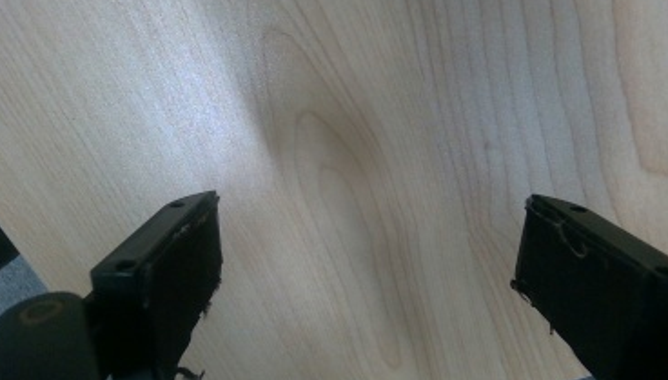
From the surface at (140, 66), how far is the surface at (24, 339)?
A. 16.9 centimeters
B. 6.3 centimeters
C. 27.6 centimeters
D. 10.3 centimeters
D

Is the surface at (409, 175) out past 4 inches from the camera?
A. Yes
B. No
A

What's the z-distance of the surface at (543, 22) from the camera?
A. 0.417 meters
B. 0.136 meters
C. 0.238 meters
B

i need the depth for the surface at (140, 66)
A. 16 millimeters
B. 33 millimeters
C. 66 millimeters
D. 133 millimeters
D

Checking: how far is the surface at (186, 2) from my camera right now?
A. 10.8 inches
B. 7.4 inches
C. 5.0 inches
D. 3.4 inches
C

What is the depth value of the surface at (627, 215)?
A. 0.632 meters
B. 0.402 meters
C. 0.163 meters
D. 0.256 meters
C

